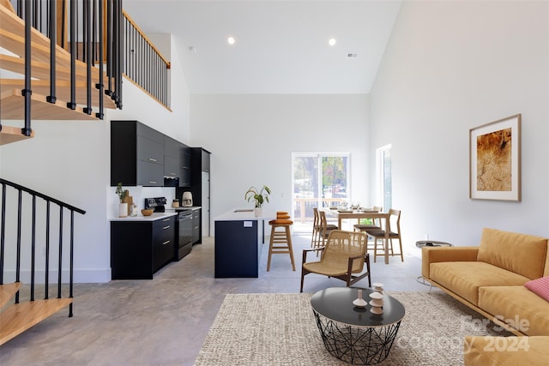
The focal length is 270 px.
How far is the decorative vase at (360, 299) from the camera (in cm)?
219.5
